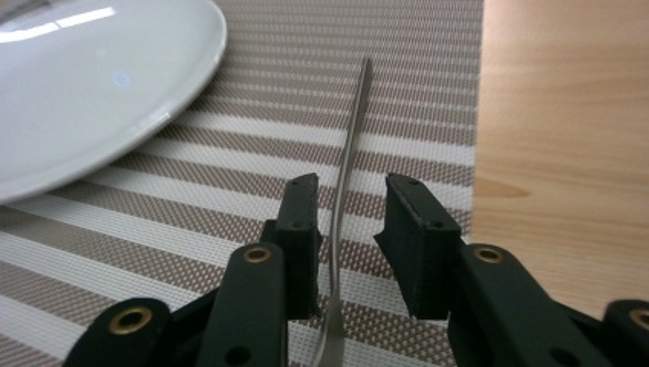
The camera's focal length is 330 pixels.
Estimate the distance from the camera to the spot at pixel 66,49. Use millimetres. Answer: 243 mm
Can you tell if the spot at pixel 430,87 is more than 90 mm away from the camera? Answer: Yes
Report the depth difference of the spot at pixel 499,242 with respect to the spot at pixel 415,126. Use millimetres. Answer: -39 mm
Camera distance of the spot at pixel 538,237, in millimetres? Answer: 120 mm
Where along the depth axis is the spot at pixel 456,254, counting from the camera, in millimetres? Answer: 73 mm
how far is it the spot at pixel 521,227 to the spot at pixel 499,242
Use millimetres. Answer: 11 mm
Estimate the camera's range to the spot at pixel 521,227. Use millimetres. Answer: 123 mm
